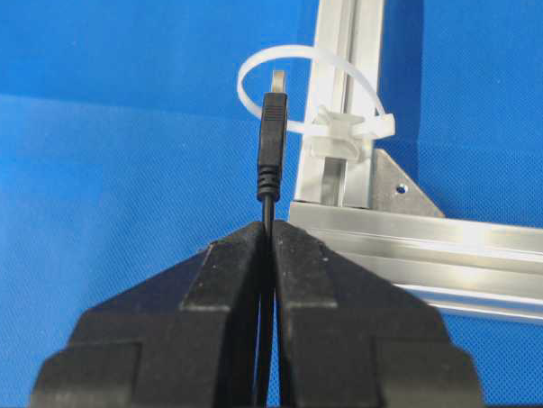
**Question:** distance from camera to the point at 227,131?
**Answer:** 275 mm

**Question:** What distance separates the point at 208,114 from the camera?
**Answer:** 279 mm

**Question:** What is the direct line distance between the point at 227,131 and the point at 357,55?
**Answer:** 69 mm

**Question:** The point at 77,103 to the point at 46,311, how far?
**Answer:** 103 mm

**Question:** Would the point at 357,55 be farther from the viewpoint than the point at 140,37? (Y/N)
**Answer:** N

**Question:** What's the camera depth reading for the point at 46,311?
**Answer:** 240 mm

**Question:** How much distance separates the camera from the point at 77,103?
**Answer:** 284 mm

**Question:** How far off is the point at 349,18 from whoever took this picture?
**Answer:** 265 mm

